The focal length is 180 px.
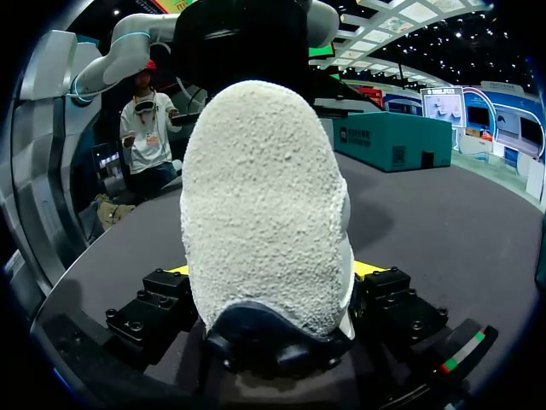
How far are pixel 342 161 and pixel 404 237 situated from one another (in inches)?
14.88

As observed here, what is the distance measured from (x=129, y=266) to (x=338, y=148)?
2.295 feet

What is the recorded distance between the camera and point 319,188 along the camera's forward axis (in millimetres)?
58

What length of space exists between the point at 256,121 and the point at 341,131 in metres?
0.611

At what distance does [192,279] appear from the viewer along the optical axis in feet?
0.195

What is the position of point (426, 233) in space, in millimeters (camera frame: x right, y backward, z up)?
(168, -149, -42)

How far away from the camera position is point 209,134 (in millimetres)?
57

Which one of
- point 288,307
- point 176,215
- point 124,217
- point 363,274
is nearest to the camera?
point 288,307

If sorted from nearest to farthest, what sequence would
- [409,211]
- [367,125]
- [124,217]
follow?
[409,211]
[124,217]
[367,125]

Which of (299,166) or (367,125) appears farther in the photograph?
(367,125)

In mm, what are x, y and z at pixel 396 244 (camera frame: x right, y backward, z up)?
(120, -149, -48)

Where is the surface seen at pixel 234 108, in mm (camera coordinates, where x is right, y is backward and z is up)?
(-15, -56, 30)

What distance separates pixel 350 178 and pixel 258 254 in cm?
34.8

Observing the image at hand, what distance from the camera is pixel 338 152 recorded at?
64.8 centimetres

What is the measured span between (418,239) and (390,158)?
0.878 ft

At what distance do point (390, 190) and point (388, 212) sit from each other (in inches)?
3.30

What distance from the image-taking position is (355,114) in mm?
459

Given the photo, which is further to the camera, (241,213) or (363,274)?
(363,274)

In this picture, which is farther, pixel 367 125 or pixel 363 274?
pixel 367 125

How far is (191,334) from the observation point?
88 millimetres

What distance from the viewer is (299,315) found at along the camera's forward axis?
51mm

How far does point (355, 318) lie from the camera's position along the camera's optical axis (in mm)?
66

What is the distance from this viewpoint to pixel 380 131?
0.357 m
